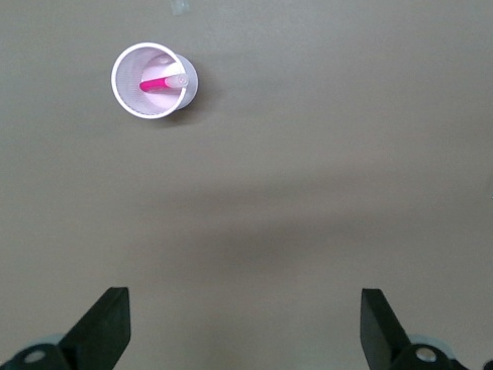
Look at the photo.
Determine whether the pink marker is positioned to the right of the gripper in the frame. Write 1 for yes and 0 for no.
0
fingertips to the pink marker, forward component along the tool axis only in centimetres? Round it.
31 cm
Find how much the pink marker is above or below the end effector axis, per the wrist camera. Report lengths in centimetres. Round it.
up 11 cm
